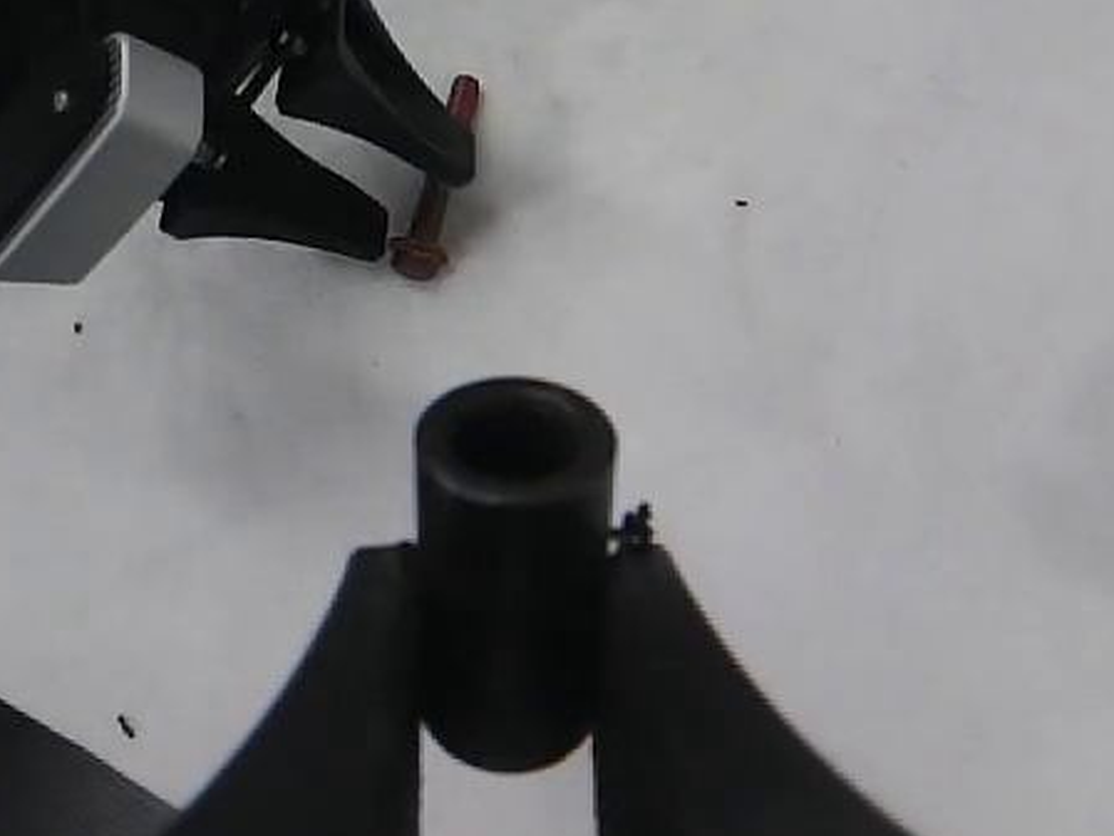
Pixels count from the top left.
Query: What is the longest dimension of the sleeve?
Result: 1.4 inches
Query: How far is the sleeve from where the picture was taken?
Result: 3.8 inches
Query: What gripper opening do I need for the sleeve?
Result: 0.6 inches
